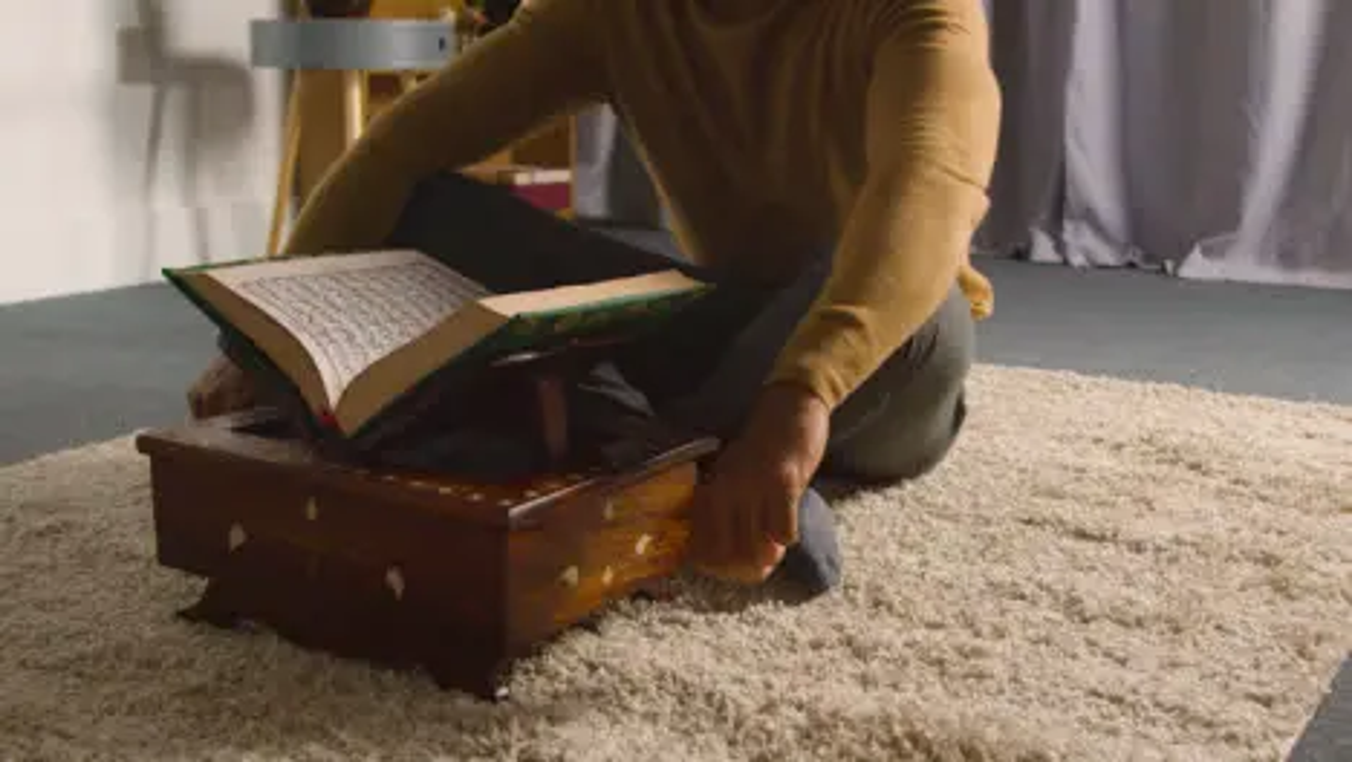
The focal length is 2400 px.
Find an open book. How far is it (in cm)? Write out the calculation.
Pixel: (403, 321)
Edges: (189, 298), (703, 287)
Apparent size = √((703 - 189)² + (298 - 287)²) = 514 px
Real size ≈ 41.6 cm
Depth = focal length · real size / apparent size = 2400 · 41.6 / 514 = 194.2 cm
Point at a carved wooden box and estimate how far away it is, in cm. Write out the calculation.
Pixel: (405, 549)
Edges: (157, 526), (677, 567)
Apparent size = √((677 - 157)² + (567 - 526)²) = 522 px
Real size ≈ 42.5 cm
Depth = focal length · real size / apparent size = 2400 · 42.5 / 522 = 195.4 cm
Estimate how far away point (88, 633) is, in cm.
203.4
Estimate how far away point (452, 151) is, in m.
2.35
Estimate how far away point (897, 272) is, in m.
1.90
